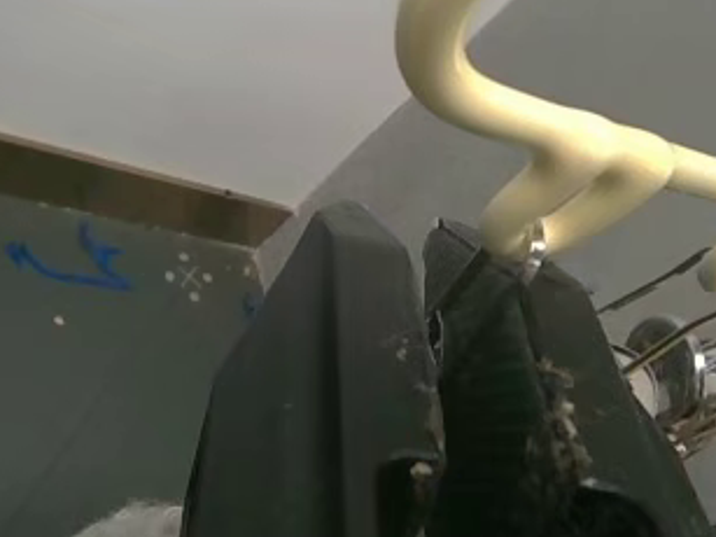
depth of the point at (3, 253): 97.2 cm
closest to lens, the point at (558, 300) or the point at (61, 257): The point at (558, 300)
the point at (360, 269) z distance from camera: 7.4 cm
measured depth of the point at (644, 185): 7.9 cm
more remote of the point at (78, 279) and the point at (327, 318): The point at (78, 279)
